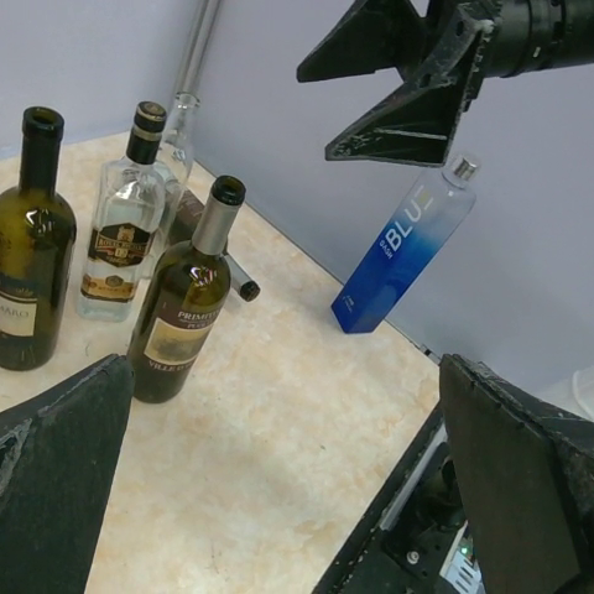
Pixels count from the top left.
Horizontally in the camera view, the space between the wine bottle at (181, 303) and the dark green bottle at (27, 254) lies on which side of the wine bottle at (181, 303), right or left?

left

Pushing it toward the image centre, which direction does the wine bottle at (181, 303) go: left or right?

right

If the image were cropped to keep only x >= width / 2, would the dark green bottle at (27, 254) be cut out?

yes

